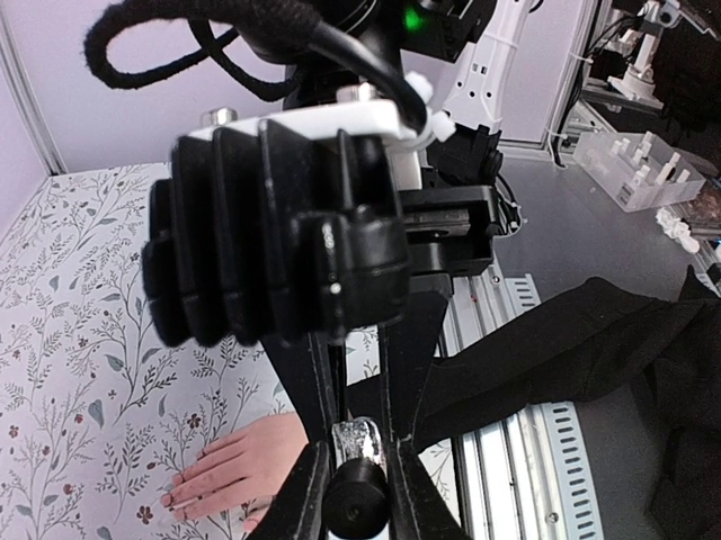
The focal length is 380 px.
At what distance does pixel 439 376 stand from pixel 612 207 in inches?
19.26

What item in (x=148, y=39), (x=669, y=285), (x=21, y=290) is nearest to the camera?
(x=21, y=290)

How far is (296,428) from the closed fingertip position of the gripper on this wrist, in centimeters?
22.3

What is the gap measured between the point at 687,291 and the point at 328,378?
54.3 cm

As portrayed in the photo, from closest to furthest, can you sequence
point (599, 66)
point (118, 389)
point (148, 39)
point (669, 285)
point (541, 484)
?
point (541, 484)
point (118, 389)
point (669, 285)
point (148, 39)
point (599, 66)

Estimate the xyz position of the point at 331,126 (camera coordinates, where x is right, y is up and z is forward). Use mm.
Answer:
(-4, 20, 53)

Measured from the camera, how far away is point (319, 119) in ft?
0.176

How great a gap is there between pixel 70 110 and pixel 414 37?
71.8cm

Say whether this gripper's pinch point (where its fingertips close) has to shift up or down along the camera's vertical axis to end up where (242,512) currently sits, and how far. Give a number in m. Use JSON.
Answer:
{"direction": "down", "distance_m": 0.158}

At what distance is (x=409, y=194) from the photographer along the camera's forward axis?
115 mm

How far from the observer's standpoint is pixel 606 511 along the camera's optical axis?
10.08 inches

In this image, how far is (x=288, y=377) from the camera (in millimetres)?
116

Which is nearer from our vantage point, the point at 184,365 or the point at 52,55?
the point at 184,365

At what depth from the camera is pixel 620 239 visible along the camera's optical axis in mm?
504

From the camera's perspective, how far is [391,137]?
0.061 metres

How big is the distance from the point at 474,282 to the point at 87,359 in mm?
461

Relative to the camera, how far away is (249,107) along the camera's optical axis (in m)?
0.590

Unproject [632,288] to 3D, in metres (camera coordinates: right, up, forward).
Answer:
(0.383, -0.034, 0.439)

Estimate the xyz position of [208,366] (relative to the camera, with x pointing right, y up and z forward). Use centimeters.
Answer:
(-15.0, -10.3, 36.0)

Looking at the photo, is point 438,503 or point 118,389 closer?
point 438,503

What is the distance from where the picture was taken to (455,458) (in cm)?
30.9

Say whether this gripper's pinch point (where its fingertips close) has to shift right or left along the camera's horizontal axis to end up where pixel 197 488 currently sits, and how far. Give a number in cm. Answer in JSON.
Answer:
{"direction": "left", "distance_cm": 12.9}

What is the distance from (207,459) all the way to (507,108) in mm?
684

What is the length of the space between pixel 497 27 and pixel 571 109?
0.366 m

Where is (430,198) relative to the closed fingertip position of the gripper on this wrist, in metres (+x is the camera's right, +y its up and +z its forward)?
(0.022, 0.072, 0.020)

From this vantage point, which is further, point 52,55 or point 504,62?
point 52,55

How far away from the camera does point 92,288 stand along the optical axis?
1.369ft
